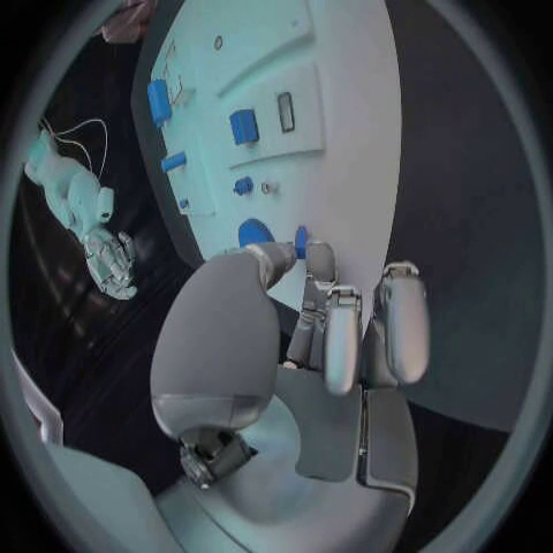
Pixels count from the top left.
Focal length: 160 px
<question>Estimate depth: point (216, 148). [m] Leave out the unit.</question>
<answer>0.154</answer>
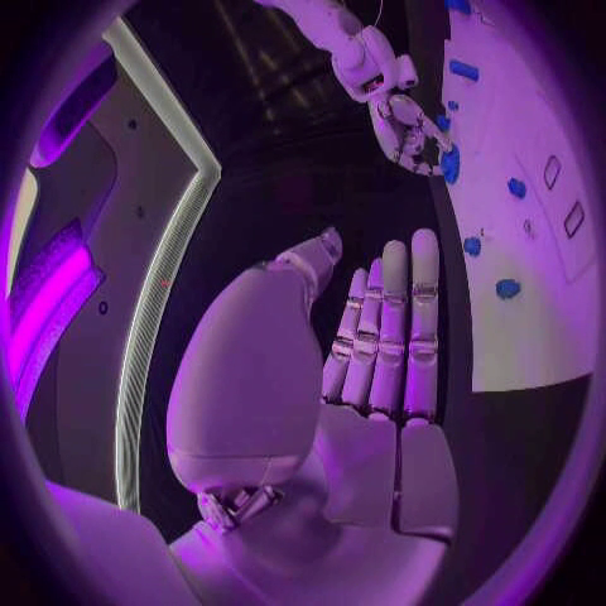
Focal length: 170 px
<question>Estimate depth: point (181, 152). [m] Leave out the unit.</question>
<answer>1.237</answer>
